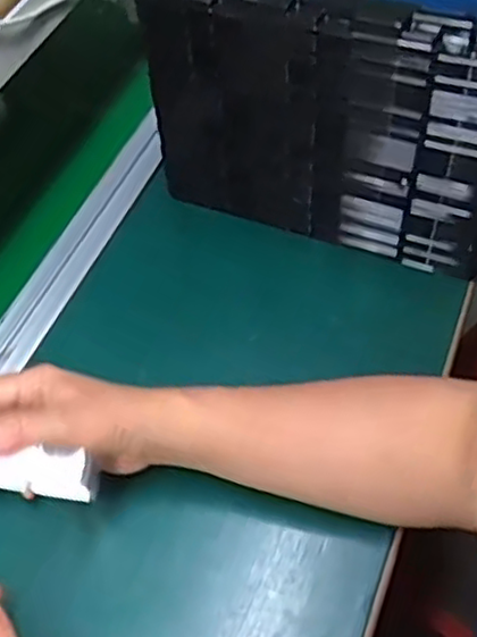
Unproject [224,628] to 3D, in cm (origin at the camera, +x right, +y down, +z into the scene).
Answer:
(-0.9, 18.9, 49.4)

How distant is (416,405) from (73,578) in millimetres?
243

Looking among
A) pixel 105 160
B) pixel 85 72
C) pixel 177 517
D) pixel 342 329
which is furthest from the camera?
pixel 105 160

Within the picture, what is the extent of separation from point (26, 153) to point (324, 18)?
73.2 centimetres

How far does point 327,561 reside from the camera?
51.2 centimetres

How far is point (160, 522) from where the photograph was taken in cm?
52.5

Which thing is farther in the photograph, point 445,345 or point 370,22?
point 445,345

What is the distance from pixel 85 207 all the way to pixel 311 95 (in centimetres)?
21.9

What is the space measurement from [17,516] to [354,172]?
338mm

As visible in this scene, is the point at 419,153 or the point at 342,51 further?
the point at 419,153

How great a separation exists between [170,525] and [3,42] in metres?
0.344

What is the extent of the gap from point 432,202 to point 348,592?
0.274 metres

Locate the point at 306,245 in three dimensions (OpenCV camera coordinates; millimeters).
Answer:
(57, -62, 650)

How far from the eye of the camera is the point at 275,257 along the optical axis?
0.641m

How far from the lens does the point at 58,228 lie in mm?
1208

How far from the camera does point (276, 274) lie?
632 millimetres

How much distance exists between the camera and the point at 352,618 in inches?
19.46

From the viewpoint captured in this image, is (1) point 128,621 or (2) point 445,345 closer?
(1) point 128,621

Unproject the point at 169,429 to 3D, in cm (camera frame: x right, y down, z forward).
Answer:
(-4.3, 6.9, 48.7)

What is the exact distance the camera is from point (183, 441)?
1.611ft

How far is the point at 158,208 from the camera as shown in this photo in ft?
2.225

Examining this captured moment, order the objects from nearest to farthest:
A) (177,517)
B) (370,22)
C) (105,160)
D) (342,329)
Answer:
(370,22), (177,517), (342,329), (105,160)

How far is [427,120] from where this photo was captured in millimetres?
505
